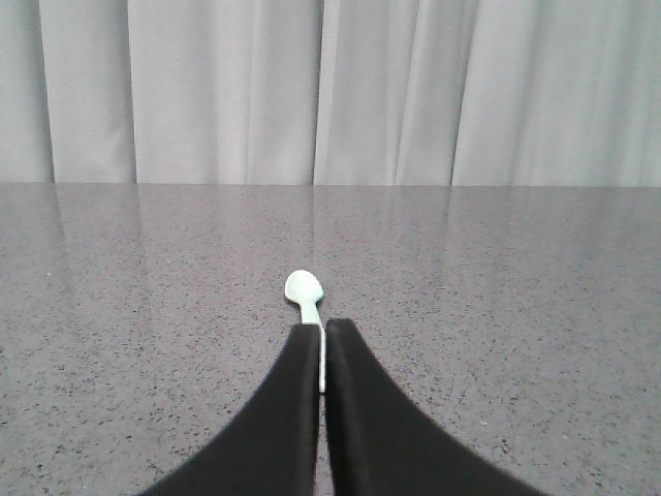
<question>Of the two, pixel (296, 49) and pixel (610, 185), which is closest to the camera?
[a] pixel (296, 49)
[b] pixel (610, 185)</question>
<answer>a</answer>
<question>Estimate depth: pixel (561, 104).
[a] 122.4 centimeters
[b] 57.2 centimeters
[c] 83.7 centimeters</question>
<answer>c</answer>
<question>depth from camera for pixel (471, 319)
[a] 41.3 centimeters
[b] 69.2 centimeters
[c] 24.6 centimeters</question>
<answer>a</answer>
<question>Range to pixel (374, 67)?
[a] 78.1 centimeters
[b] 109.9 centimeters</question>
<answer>a</answer>
